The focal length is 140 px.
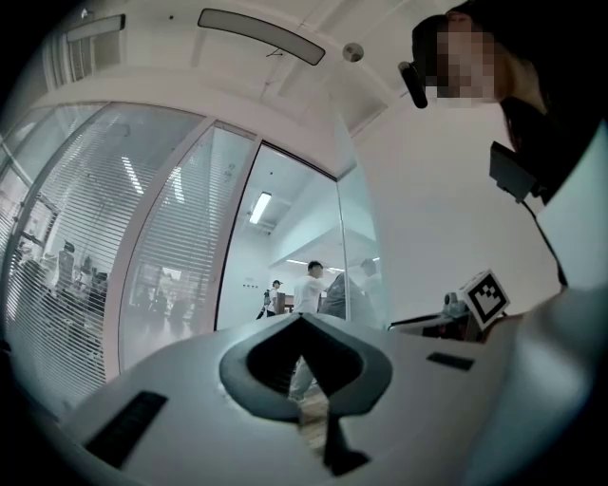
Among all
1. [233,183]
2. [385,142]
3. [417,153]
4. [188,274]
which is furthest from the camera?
[385,142]

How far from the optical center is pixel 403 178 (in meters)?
1.18

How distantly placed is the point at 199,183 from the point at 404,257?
1.52 m

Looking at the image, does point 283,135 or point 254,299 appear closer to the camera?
point 283,135

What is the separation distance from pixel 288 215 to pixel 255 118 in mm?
2529

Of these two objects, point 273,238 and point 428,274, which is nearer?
point 428,274

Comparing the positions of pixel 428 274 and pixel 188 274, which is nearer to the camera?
pixel 188 274

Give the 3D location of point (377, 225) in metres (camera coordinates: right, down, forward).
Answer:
(0.723, -0.175, 1.314)

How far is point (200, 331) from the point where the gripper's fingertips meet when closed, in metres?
0.69

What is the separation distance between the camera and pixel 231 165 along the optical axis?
2.746 ft

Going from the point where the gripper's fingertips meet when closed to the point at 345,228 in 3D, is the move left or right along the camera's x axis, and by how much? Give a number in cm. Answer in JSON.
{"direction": "right", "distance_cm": 37.9}

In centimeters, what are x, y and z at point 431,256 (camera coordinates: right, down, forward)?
(92.7, 9.9, 83.8)

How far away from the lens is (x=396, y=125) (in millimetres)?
1332

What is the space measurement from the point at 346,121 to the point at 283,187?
1.94m

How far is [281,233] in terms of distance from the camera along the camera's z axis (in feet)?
12.12

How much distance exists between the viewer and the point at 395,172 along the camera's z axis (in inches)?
49.77

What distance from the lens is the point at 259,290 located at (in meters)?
3.95

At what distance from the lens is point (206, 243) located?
2.078ft

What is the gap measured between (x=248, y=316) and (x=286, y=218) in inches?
112.40

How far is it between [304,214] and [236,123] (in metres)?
2.11

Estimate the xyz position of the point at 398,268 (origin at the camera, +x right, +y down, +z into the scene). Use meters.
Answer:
(0.768, 0.204, 1.037)

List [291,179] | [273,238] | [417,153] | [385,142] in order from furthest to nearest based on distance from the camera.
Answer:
[273,238], [291,179], [385,142], [417,153]

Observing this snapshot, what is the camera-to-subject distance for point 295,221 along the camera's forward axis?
3.16 metres

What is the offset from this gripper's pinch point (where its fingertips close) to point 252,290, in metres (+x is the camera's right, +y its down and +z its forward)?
(-1.478, 1.306, 3.715)

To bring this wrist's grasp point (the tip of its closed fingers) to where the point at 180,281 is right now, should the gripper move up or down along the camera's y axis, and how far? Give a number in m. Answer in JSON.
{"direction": "down", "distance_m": 0.120}

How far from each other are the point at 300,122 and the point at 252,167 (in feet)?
3.97

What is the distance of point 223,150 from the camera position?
2.752 feet
